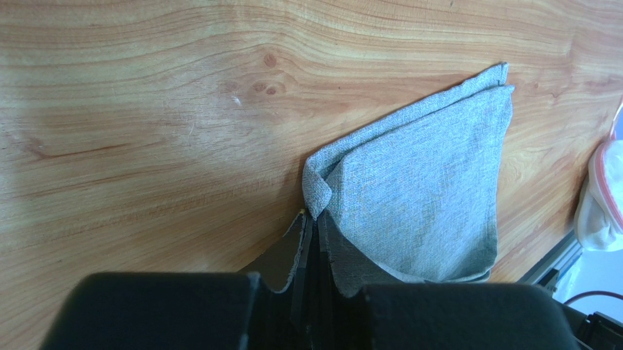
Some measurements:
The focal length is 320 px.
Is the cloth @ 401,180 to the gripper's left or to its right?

right

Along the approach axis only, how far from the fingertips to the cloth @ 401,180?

roughly 1.5 in

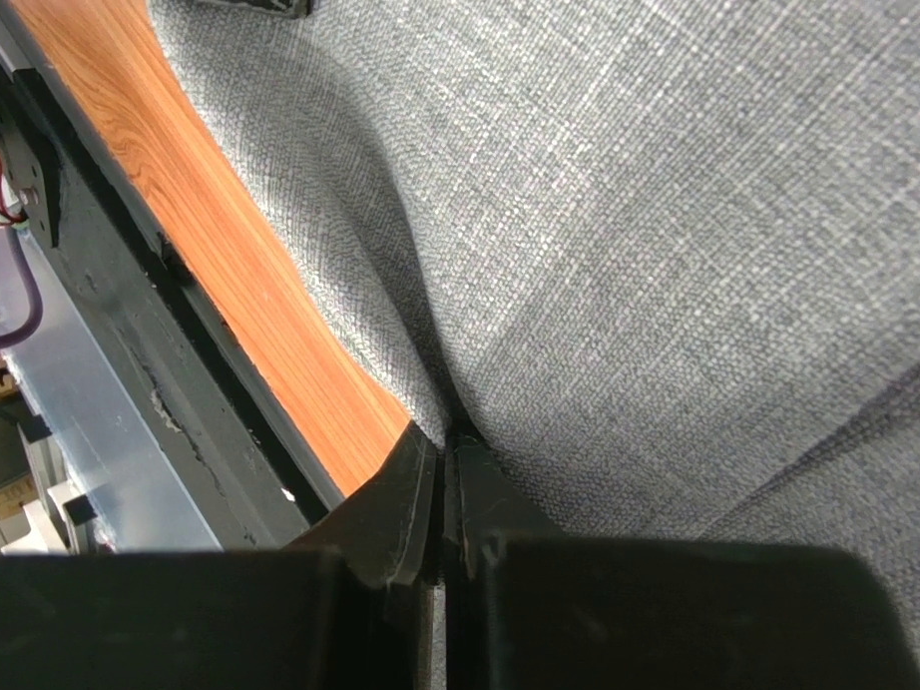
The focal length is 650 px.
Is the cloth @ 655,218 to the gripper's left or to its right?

right

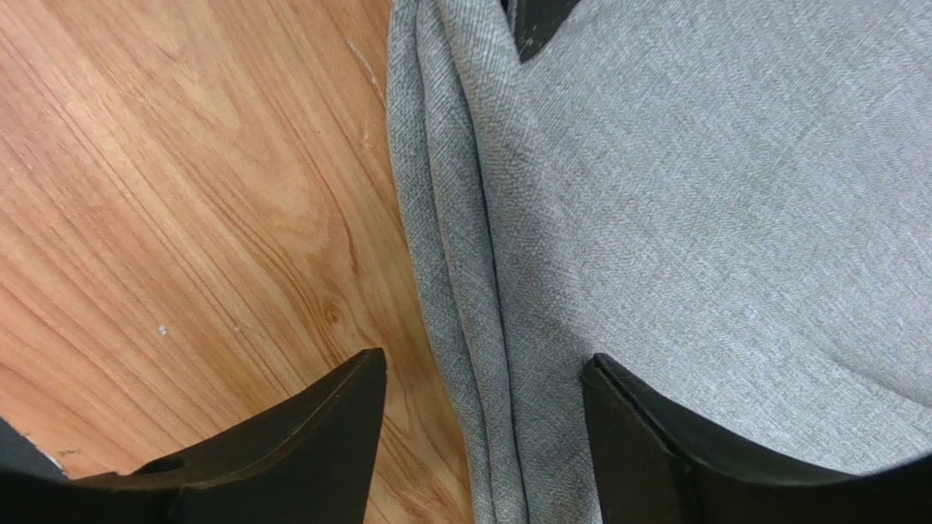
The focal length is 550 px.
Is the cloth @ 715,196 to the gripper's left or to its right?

right

